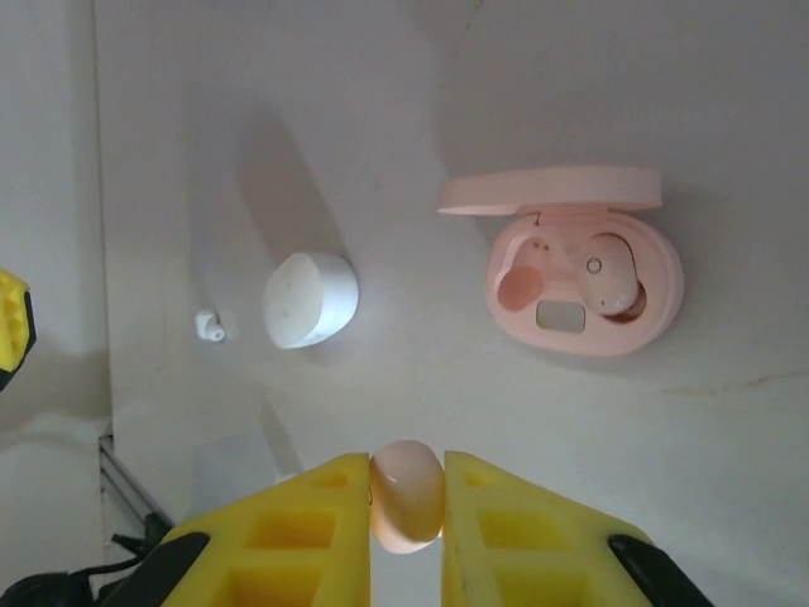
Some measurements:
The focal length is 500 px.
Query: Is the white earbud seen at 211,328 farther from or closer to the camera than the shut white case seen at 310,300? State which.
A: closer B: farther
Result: B: farther
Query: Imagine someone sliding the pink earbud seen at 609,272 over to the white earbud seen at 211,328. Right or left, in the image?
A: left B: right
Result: A: left
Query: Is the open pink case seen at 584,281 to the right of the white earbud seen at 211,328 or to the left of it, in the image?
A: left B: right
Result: B: right
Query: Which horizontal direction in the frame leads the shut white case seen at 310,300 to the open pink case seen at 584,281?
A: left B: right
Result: B: right
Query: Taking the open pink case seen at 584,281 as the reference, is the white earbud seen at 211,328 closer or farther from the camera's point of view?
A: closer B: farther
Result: B: farther
